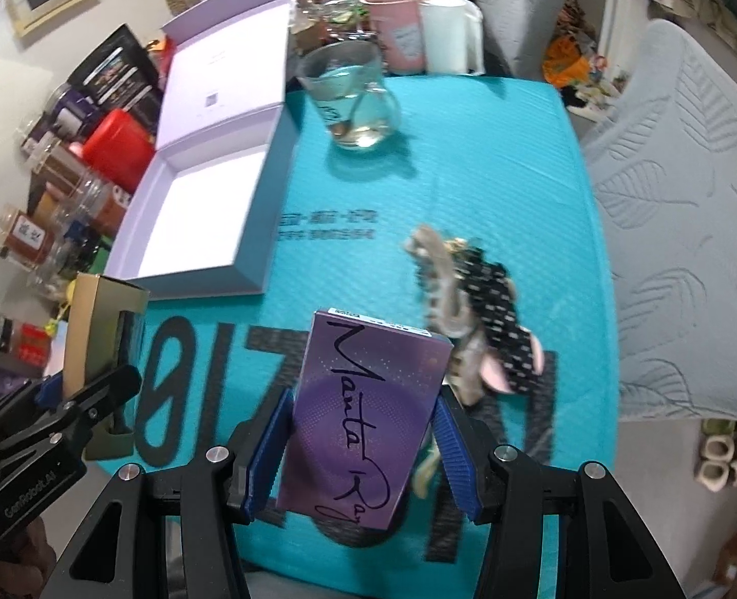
distance from camera to the white box at (x=199, y=213)? I need it in cm. Return JSON. Answer: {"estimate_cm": 35.1}
Report the point-to-point distance between the white box at (x=199, y=213) and the gold box at (x=101, y=326). I need it in cm. Return JSON. Answer: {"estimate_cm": 27.7}
Between pixel (x=332, y=231) and the purple box at (x=363, y=419), how far is it? I need it in cm. Return JSON. Answer: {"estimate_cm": 22.4}
Please report the distance between the lens and the purple box at (x=363, y=419). I need it in cm. Return JSON. Answer: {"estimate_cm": 10.2}
Could you estimate how far the gold box at (x=101, y=326) is from the camera? I need it in cm. Return JSON. Answer: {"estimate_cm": 11.7}
how far is pixel (x=160, y=432) from pixel (x=241, y=444) in real life
I need it in cm. Return JSON. Answer: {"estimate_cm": 27.5}
Depth order question: does pixel (x=443, y=269) come after pixel (x=160, y=432) going away from the camera? Return JSON. Answer: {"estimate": false}
Estimate how far from the lens pixel (x=332, y=231) is. I need it in cm. Return JSON. Answer: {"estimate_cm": 29.6}
